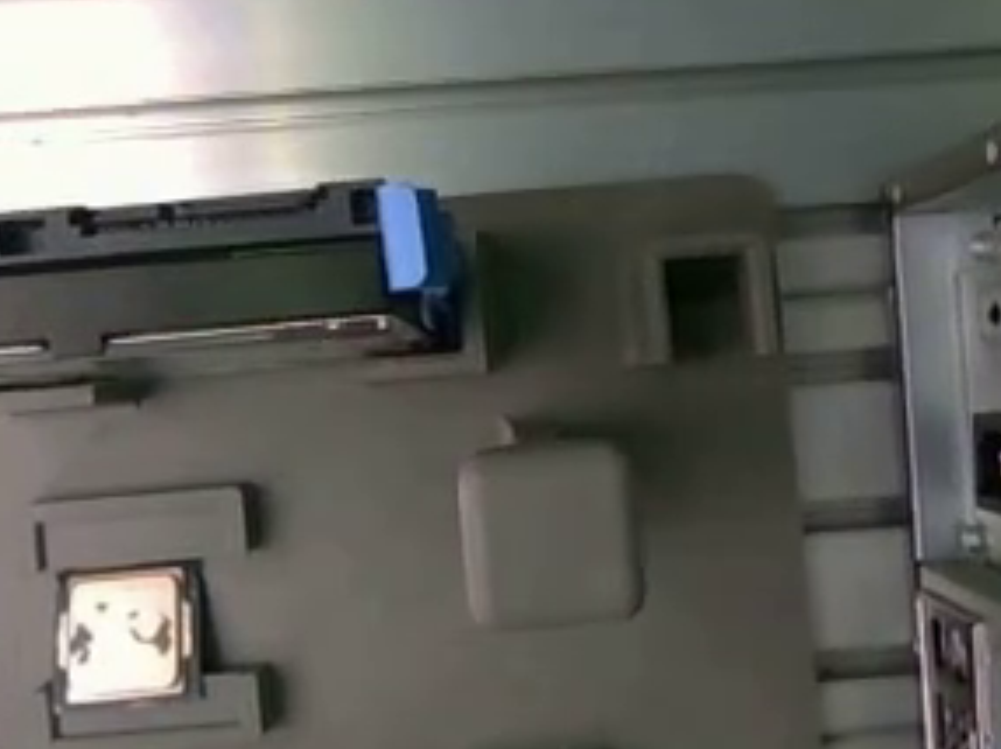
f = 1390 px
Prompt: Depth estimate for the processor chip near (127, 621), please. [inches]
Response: 13.9in

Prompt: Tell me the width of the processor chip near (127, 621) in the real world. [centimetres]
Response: 3.3cm

